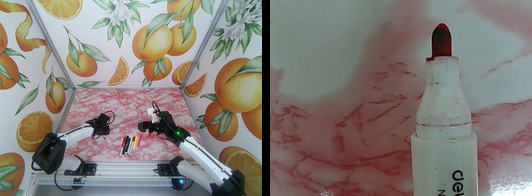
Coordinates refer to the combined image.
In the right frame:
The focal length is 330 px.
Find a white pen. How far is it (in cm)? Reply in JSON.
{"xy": [445, 143], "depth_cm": 7.0}
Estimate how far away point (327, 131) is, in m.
0.102
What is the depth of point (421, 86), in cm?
10.3
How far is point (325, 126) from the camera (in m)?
0.101
